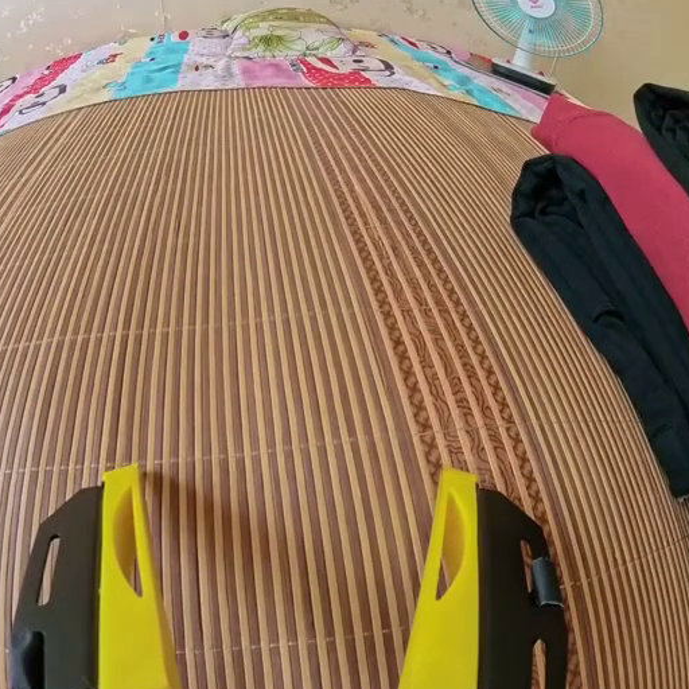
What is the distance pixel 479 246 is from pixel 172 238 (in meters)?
0.220

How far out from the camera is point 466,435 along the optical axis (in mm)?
179

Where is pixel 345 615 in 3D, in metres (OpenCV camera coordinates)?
(0.003, 0.096, 0.114)

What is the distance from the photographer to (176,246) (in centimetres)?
23.8

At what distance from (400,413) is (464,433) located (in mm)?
34

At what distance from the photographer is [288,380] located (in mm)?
179

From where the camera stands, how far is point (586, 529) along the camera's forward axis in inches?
6.19

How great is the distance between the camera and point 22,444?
13.2 cm

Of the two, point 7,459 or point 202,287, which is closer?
point 7,459

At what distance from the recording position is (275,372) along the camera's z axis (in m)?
0.180

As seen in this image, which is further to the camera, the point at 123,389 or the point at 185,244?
the point at 185,244

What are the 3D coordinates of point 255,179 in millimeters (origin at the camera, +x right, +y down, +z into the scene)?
(-68, -141, 310)

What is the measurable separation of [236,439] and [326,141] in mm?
342

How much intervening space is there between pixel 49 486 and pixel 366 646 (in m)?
0.149

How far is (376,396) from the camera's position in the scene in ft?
0.599

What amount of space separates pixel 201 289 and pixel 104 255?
83mm

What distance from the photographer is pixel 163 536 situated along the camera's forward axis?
4.72 inches

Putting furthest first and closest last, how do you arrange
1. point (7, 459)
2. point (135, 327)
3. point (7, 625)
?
point (135, 327) → point (7, 459) → point (7, 625)

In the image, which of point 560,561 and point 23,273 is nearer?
point 560,561

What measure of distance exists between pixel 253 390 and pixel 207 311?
0.059 m

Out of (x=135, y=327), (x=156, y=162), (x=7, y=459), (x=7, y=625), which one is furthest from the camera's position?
(x=156, y=162)

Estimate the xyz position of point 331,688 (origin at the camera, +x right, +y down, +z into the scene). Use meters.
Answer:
(0.000, 0.116, 0.095)

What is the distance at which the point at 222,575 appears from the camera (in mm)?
115
